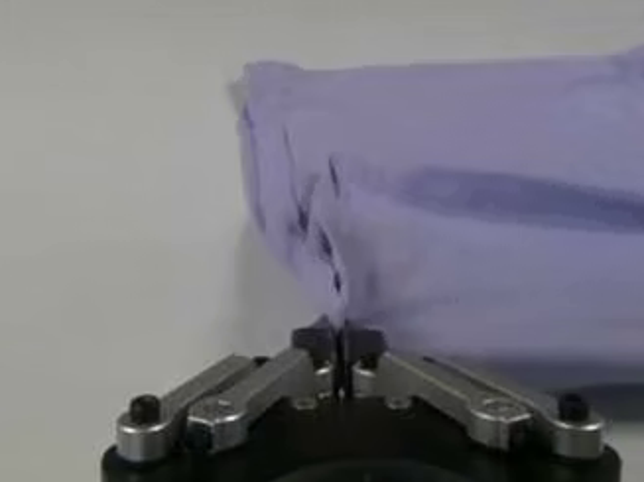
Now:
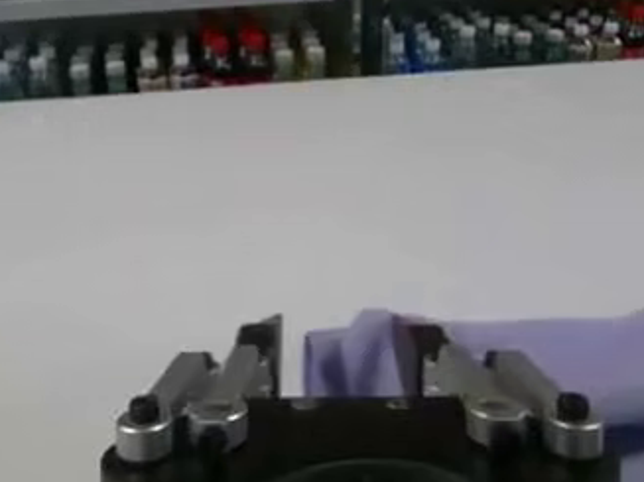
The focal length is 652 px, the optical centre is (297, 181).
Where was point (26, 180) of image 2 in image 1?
[22, 49]
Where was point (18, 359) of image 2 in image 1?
out of view
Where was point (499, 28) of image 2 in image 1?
out of view
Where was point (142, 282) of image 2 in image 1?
[107, 136]
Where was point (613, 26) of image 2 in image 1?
out of view
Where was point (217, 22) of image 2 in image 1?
out of view
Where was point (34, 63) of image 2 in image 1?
out of view
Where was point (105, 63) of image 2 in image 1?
out of view
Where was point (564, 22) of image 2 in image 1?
out of view
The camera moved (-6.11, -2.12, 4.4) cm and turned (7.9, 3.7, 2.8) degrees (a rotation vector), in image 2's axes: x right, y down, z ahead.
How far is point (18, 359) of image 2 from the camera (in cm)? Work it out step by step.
In image 1: out of view, so can't triangulate
Depth ≈ 31.0 cm
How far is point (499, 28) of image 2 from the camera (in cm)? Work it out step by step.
In image 1: out of view, so can't triangulate
Depth ≈ 148.0 cm
